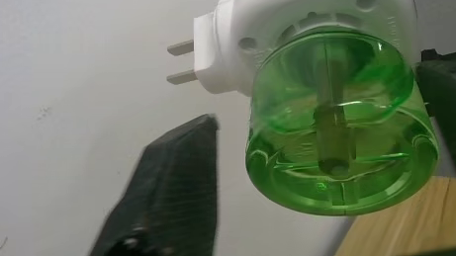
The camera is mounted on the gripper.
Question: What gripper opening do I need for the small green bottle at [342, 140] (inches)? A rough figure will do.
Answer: about 2 in

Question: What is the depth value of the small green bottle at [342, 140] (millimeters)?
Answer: about 96 mm

